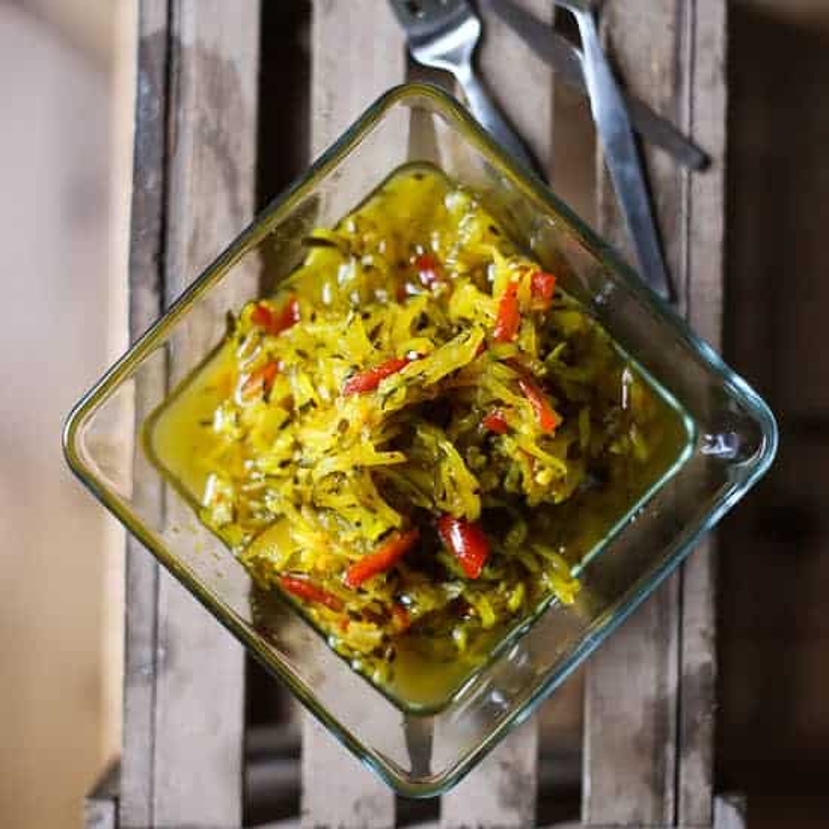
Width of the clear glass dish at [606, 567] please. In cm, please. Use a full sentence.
The width of the clear glass dish at [606, 567] is 17.1 centimeters.
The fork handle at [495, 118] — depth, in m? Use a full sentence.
Measured from the camera, the fork handle at [495, 118] is 0.601 meters away.
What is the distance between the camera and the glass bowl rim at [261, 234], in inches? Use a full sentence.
The camera sees the glass bowl rim at [261, 234] at a depth of 21.5 inches.
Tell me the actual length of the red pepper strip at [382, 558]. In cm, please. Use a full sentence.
The longest measurement of the red pepper strip at [382, 558] is around 2.6 centimeters.
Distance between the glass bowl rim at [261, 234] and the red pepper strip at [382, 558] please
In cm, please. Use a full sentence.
The vector from the glass bowl rim at [261, 234] to the red pepper strip at [382, 558] has a length of 10.7 centimeters.
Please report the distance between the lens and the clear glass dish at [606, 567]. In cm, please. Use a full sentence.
In this image, the depth of the clear glass dish at [606, 567] is roughly 56.1 centimeters.
